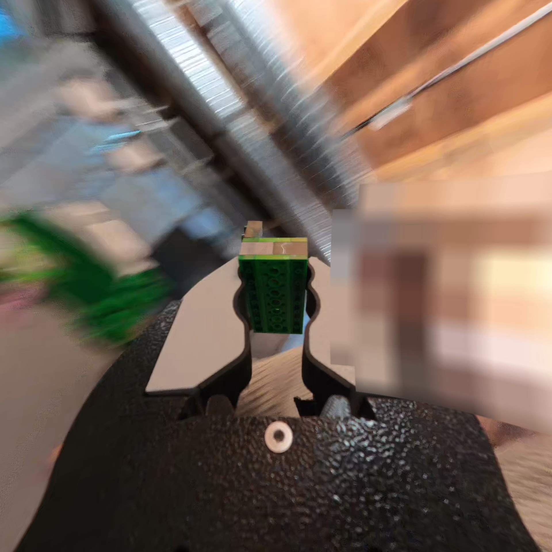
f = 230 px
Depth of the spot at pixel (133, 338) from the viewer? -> The spot at pixel (133, 338) has a depth from the camera of 18.1 inches.
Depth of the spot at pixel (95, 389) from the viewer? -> The spot at pixel (95, 389) has a depth from the camera of 2.5 inches.
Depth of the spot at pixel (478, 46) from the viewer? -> The spot at pixel (478, 46) has a depth from the camera of 67.2 inches.
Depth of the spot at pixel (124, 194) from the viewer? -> The spot at pixel (124, 194) has a depth from the camera of 146.9 inches.
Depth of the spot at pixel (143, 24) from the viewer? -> The spot at pixel (143, 24) has a depth from the camera of 83.7 inches.
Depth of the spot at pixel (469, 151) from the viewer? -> The spot at pixel (469, 151) has a depth from the camera of 83.6 inches.
